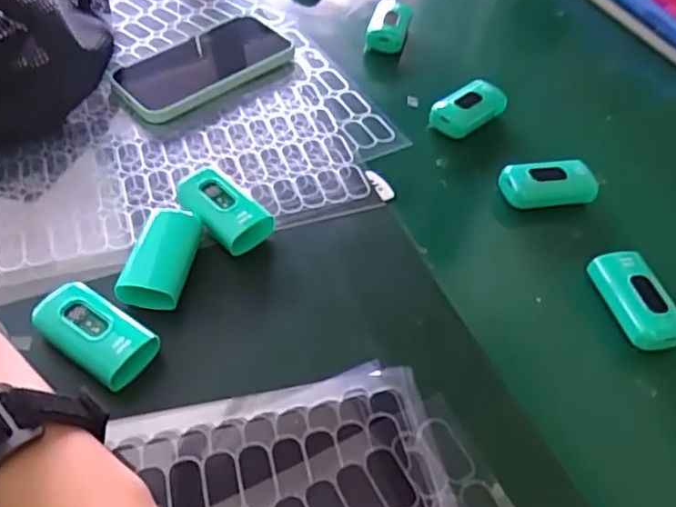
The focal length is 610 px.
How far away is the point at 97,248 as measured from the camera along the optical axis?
0.388 metres

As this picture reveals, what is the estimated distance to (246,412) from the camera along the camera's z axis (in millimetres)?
318

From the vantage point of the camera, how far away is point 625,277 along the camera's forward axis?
1.321 feet

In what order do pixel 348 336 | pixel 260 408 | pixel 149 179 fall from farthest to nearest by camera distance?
1. pixel 149 179
2. pixel 348 336
3. pixel 260 408

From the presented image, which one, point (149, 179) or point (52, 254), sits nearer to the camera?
point (52, 254)

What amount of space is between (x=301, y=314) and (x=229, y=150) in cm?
15.2

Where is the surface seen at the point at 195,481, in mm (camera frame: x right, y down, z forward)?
(-68, 109, 291)

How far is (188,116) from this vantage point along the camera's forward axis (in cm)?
47.8

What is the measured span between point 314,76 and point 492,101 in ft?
0.491

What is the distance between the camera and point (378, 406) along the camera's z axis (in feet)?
1.054

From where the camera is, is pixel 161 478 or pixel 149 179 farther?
pixel 149 179

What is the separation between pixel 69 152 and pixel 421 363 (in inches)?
11.65

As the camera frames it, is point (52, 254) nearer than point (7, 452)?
No

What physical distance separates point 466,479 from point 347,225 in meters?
0.181

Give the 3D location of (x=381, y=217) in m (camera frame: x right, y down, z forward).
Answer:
(0.030, -0.025, 0.426)

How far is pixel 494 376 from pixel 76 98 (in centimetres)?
35.4

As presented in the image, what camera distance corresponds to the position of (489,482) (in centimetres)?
30.3

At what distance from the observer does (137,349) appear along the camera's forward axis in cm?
32.7

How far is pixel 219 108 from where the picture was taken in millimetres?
484

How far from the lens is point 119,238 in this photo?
0.395m

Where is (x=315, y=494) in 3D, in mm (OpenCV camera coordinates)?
(-11, 114, 290)

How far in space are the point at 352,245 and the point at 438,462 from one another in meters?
0.152

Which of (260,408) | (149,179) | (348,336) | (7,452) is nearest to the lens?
(7,452)
